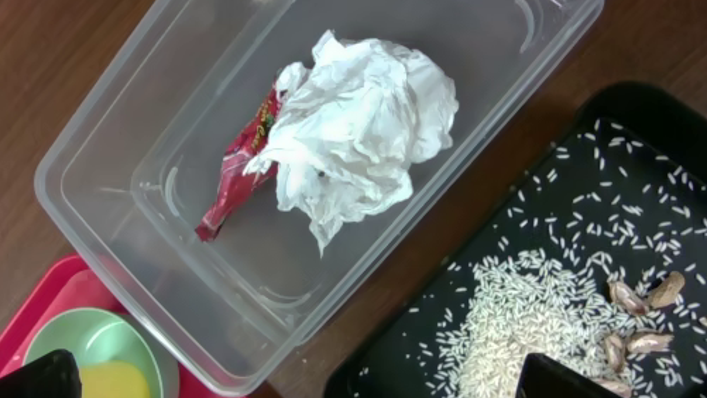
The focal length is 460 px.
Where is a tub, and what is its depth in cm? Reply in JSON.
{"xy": [134, 139], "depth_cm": 33.1}
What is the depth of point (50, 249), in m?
0.393
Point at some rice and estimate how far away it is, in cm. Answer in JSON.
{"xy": [514, 322], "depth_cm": 29.3}
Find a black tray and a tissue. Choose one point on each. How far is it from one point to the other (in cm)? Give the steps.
Black tray: at (641, 139), depth ~ 28.3 cm
Tissue: at (359, 116), depth ~ 29.2 cm
Offset in the image plane ~ 17.6 cm
Depth offset = 29.2 - 28.3 = 0.9 cm
Straight-line distance = sqrt(offset in the image plane**2 + depth offset**2) = sqrt(17.6**2 + 0.9**2) = 17.6 cm
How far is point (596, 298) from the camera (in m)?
0.283
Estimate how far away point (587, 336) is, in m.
0.282
